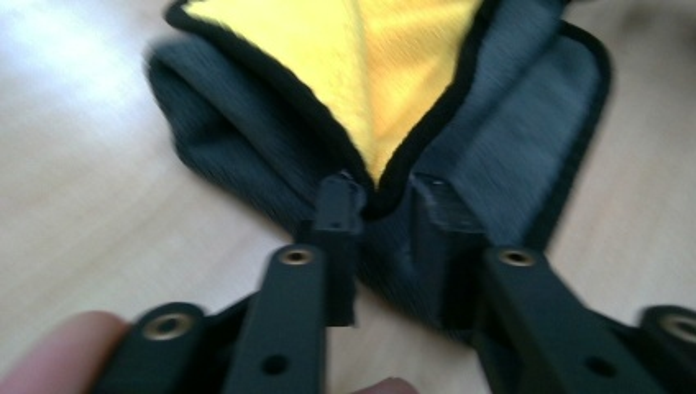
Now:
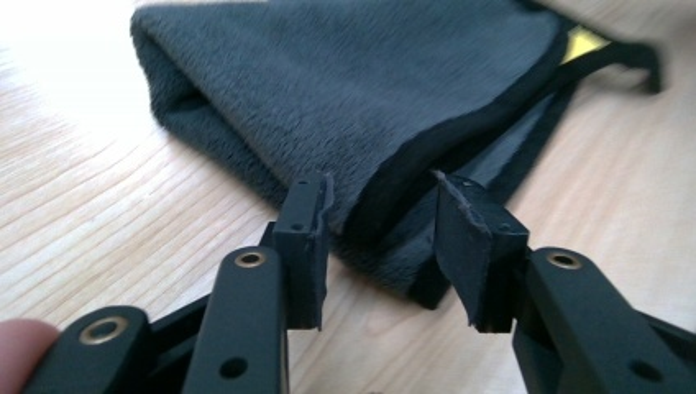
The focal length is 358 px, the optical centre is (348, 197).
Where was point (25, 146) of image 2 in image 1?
[36, 192]
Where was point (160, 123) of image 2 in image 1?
[181, 160]
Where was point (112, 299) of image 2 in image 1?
hidden
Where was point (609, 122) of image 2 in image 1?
[641, 136]
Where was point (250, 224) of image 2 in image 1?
hidden
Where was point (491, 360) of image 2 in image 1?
out of view
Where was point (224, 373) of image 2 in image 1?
on the gripper
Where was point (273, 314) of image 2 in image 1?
on the gripper
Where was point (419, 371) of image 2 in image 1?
out of view
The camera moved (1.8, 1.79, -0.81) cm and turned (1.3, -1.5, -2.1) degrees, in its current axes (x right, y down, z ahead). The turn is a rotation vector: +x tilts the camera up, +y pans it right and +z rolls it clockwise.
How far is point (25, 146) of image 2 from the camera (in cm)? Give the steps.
Same point in image 1: (36, 192)
Lens distortion: small
Corrected for the turn = (36, 192) rotated by (-1.3, 1.5, 2.1) degrees = (52, 189)
Disparity in y = 189 - 146 = 43 px
Pixels from centre = 189 - 197 = -8 px
Depth = (focal length * move down - pixels from centre * move ahead) / disparity = (358 * 1.79 - (-8) * (-0.81)) / 43 = (640.82 - 6.48) / 43 = 634.34 / 43 = 14.8 cm
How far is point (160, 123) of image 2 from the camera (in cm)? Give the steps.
Same point in image 1: (181, 160)
Lens distortion: small
Corrected for the turn = (181, 160) rotated by (-1.3, 1.5, 2.1) degrees = (194, 163)
Disparity in y = 163 - 123 = 40 px
Pixels from centre = 163 - 197 = -34 px
Depth = (focal length * move down - pixels from centre * move ahead) / disparity = (358 * 1.79 - (-34) * (-0.81)) / 40 = (640.82 - 27.54) / 40 = 613.28 / 40 = 15.3 cm
